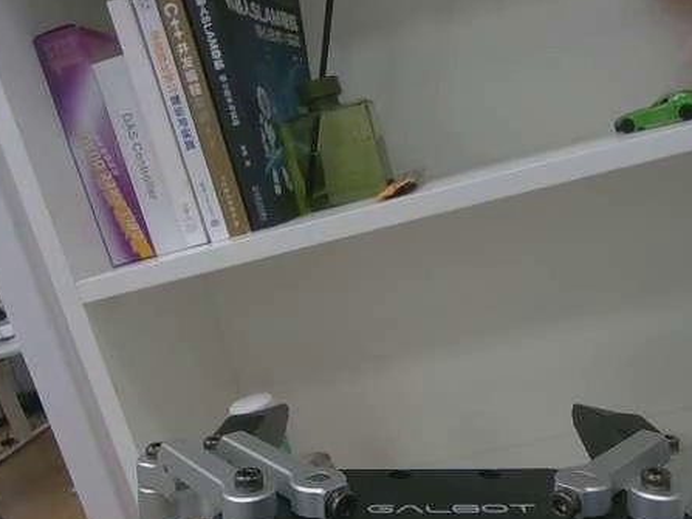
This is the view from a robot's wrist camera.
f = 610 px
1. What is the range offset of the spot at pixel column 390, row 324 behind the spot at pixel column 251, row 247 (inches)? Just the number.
9.5
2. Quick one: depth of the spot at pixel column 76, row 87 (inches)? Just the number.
21.2
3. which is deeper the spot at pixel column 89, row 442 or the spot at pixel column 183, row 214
spot at pixel column 89, row 442
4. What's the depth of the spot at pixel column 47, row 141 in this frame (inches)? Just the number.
20.5
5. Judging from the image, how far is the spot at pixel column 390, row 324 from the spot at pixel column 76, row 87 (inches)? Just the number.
15.8
